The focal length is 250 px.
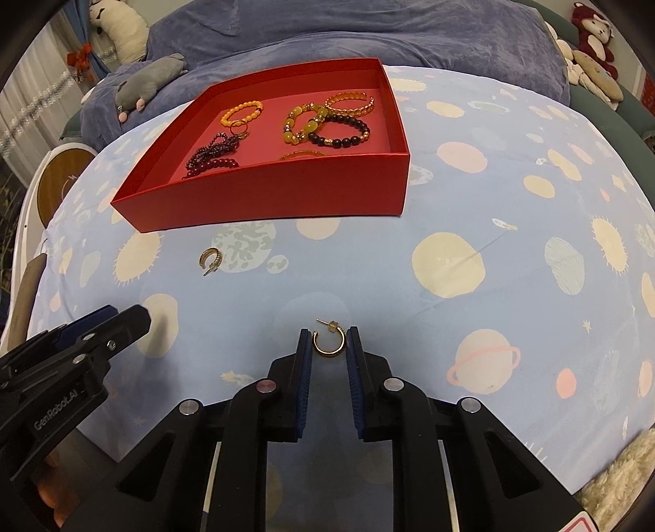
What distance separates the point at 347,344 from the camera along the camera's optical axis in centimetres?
11.5

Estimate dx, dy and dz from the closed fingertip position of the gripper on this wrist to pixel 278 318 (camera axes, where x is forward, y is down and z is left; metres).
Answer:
(0.011, -0.012, 0.029)

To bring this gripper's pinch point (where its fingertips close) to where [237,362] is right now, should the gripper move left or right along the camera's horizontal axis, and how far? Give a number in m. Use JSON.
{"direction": "left", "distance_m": 0.052}

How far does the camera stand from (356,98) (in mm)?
254

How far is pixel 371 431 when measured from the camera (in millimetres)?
65

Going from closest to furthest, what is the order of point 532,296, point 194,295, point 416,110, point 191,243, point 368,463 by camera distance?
1. point 368,463
2. point 532,296
3. point 194,295
4. point 191,243
5. point 416,110

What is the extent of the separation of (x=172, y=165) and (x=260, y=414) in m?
0.28

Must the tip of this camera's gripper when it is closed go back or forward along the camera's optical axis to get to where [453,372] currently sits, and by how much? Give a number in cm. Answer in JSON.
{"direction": "back", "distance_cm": 1.8}

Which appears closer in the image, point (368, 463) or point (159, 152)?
point (368, 463)

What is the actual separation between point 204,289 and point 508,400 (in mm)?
197

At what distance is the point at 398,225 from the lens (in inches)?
6.24

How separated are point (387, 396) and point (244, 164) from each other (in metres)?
0.23

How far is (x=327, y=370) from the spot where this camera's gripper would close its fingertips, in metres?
0.01

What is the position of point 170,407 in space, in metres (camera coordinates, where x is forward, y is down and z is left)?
(0.119, 0.082, 0.098)

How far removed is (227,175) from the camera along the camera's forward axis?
5.33 inches

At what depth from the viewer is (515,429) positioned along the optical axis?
0.09m

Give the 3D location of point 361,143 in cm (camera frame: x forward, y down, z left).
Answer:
(20.5, -11.8, -2.9)

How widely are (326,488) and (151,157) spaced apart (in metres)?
0.31

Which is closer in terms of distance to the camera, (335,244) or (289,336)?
(289,336)

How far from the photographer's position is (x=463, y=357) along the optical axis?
11.4 cm

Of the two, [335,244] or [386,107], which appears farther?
[386,107]

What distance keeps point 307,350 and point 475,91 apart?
0.42 m

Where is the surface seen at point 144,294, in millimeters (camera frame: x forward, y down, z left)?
(163, 15, 146)

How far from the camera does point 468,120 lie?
217 millimetres

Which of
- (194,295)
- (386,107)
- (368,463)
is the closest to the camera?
(368,463)

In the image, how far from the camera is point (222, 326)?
142 millimetres

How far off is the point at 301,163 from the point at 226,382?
128 mm
